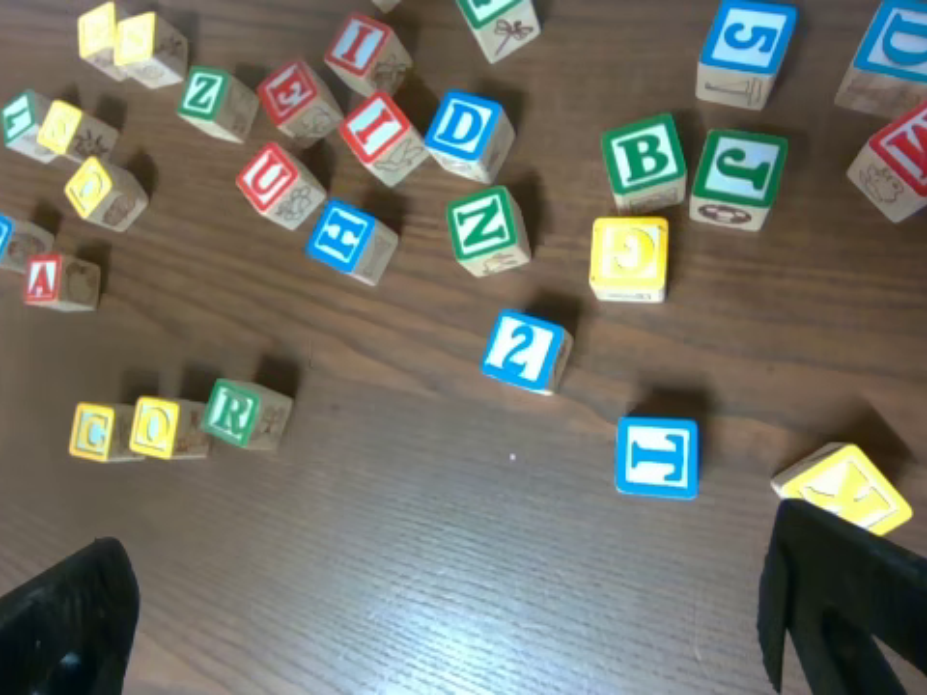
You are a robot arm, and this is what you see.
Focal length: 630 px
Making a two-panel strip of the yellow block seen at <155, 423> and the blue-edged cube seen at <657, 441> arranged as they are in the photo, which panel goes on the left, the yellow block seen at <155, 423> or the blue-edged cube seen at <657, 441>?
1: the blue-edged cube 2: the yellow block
2
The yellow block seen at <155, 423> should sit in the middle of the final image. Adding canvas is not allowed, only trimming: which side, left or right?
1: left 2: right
2
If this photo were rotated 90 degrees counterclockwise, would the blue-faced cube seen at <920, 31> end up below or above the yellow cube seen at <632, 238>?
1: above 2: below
1
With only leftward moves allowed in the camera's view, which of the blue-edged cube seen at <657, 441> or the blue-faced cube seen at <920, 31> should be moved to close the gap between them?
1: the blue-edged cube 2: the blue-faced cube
2
